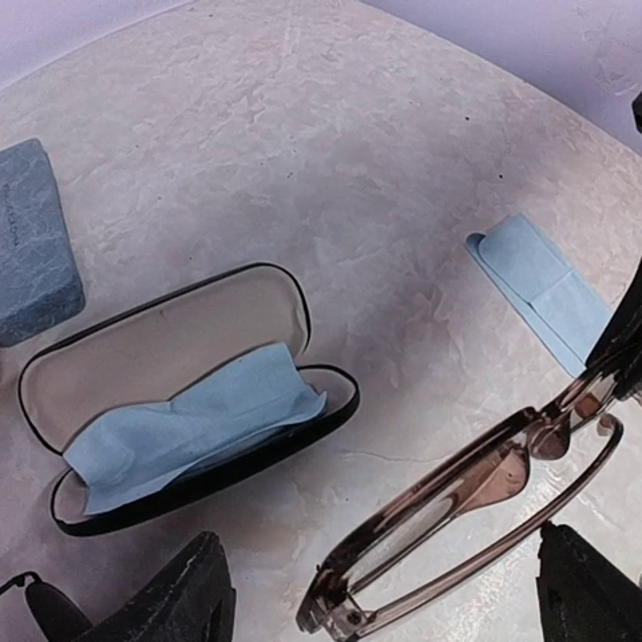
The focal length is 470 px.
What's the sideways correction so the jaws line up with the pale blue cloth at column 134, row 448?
Should be 11.9 cm to the left.
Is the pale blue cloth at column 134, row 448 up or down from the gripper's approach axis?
It's down in the gripper's frame.
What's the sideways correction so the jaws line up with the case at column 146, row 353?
Should be 11.9 cm to the left.
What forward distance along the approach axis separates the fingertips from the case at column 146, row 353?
Approximately 12.9 cm.
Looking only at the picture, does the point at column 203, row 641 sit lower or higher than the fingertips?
The point at column 203, row 641 is lower in the picture.
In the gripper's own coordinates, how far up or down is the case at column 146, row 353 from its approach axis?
Move 2.4 cm down.
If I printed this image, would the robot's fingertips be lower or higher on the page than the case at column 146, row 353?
In the image, the robot's fingertips appear lower than the case at column 146, row 353.
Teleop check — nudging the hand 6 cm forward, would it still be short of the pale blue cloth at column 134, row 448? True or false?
true
